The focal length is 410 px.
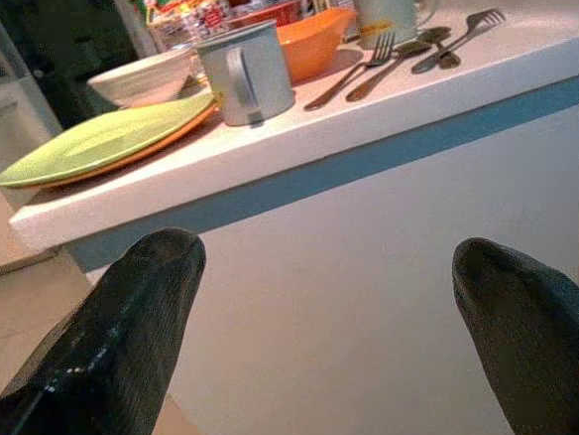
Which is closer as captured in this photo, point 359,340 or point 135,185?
point 135,185

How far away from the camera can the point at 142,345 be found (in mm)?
66

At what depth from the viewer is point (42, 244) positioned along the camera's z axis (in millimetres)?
339

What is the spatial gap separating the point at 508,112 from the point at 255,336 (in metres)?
0.345

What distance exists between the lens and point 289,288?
424 millimetres

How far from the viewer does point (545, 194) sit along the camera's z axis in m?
0.423

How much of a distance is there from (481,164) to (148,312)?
1.286ft

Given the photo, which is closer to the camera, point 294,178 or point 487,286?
point 487,286

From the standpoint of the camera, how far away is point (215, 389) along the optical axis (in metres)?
0.484

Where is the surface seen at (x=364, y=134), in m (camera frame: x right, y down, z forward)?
(0.064, -0.071, 0.341)

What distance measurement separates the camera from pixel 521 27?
40.2 centimetres

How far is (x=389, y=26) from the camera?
0.516 m

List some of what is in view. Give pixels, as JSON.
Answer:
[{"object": "plate", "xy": [103, 138]}]

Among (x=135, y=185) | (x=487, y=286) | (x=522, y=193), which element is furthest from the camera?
(x=522, y=193)

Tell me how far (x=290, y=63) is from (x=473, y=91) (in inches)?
7.95

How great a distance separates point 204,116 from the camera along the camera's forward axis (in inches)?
15.30

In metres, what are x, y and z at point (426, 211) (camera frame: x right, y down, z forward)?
(0.140, -0.006, 0.406)

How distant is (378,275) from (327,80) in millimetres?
221
